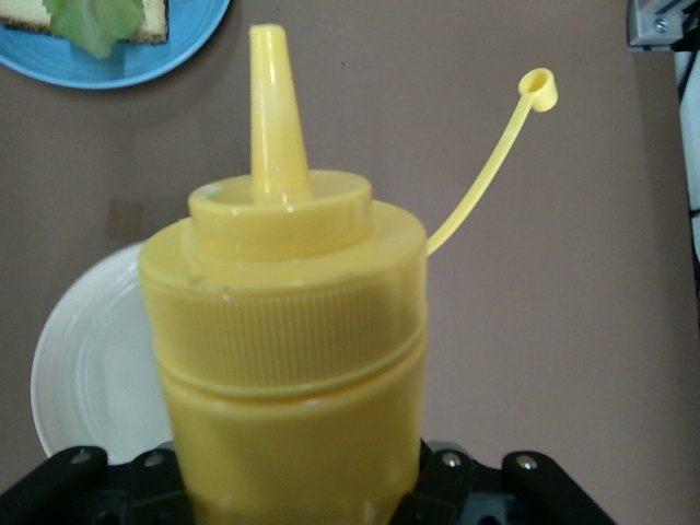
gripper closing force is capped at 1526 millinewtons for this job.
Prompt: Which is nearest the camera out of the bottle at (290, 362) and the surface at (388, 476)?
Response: The bottle at (290, 362)

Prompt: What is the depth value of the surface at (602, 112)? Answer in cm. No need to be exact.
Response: 35cm

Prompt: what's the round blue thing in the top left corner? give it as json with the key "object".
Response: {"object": "plate"}

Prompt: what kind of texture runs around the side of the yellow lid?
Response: it has fine vertical ridges all the way around.

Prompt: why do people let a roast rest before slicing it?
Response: resting helps the meat hold on to its juices so less runs out when you cut it.

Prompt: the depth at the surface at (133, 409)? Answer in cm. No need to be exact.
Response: 29cm

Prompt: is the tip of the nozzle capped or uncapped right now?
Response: it's uncapped, with the little cap hanging off to the side on its strap.

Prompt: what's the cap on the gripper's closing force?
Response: the closing force is capped at 1526 millinewtons.

